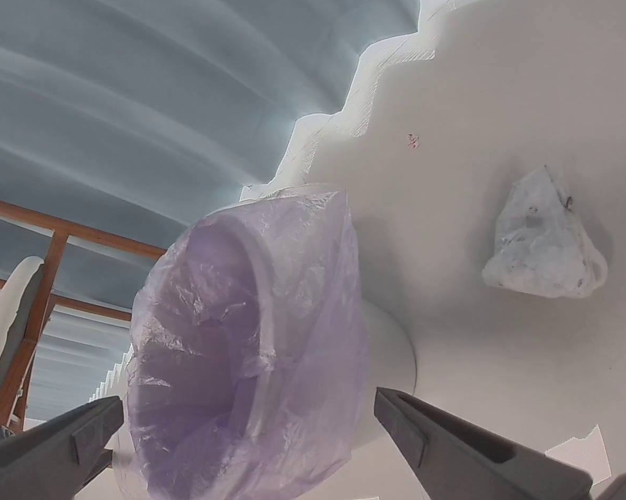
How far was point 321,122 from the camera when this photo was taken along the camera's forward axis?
1.994 feet

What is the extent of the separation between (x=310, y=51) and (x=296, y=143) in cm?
21.7

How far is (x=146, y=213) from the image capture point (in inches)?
24.17

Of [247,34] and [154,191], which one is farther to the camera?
[154,191]

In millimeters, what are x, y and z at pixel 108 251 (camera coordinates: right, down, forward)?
(-518, -1, 579)

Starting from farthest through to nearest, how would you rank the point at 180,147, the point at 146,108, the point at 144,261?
the point at 144,261 > the point at 180,147 > the point at 146,108

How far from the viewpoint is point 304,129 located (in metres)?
0.633

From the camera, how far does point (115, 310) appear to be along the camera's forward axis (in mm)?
676

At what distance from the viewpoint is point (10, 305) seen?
0.235 m

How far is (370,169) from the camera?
461 millimetres

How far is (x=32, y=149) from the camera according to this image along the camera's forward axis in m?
0.334

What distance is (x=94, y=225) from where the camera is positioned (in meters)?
0.536

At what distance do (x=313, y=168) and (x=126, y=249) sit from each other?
0.432m

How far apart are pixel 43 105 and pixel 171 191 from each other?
33.3 cm

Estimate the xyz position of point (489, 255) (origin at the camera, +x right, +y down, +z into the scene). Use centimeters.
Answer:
(19.9, 0.4, 29.2)

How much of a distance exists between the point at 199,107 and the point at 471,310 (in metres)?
0.529

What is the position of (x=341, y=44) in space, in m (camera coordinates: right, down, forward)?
(0.073, -0.409, 0.488)

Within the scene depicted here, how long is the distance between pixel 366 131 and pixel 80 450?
1.828 ft

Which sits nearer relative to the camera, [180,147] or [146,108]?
[146,108]

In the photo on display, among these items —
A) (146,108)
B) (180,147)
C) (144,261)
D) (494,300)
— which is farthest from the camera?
(144,261)

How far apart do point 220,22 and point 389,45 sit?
1.172 ft

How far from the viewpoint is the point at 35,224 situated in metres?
0.354

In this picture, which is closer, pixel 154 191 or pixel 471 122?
pixel 471 122
